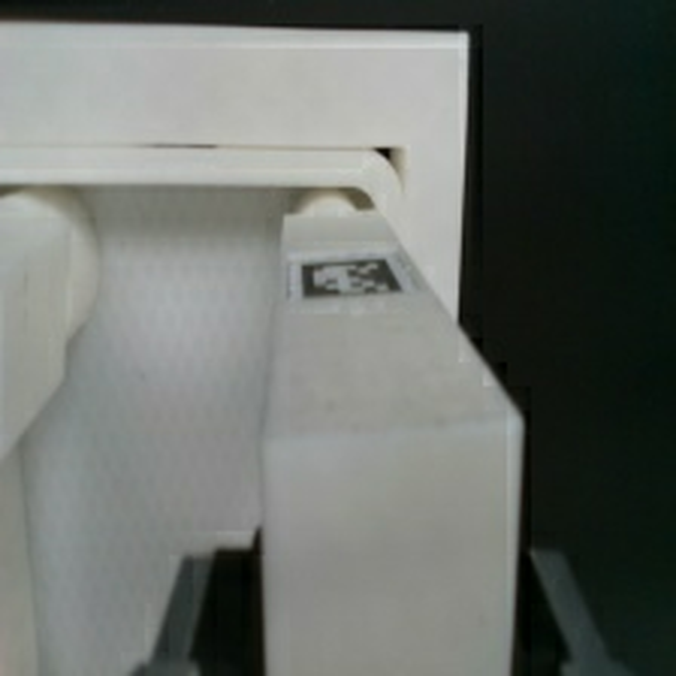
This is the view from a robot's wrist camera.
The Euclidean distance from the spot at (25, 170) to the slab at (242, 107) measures 7.0 cm.
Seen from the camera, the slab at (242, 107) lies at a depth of 15.4 cm.
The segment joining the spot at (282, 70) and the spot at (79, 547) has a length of 14.0 cm.
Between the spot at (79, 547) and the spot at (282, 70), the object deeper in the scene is the spot at (79, 547).
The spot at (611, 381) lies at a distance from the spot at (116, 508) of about 21.6 cm.
